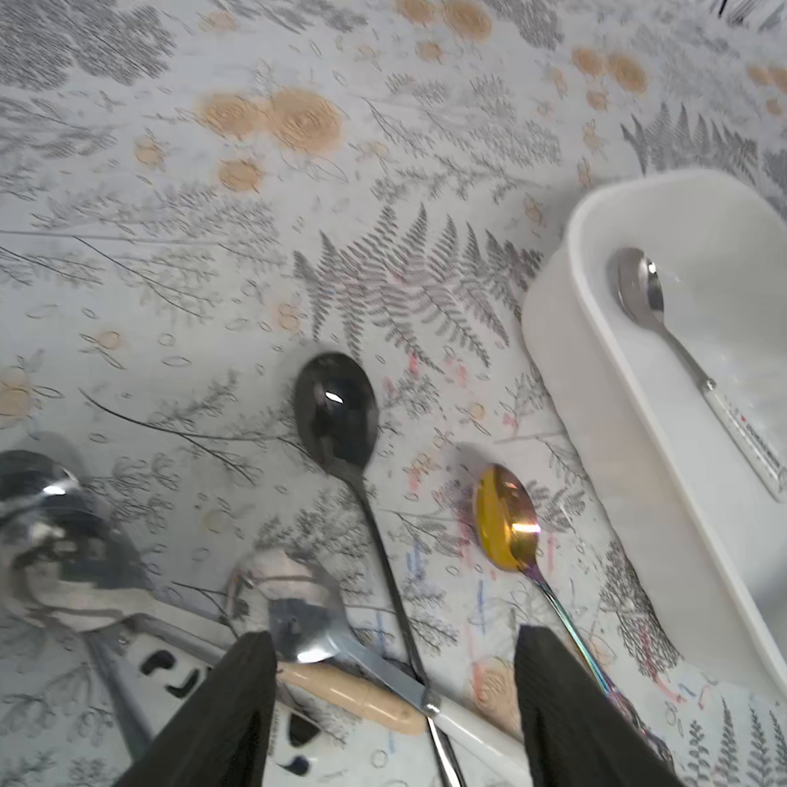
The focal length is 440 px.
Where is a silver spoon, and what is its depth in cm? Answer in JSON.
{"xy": [641, 299], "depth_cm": 27.3}
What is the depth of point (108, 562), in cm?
16.0
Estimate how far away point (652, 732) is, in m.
0.21
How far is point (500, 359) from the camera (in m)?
0.25
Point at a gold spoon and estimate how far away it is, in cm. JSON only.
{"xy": [509, 531], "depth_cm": 20.3}
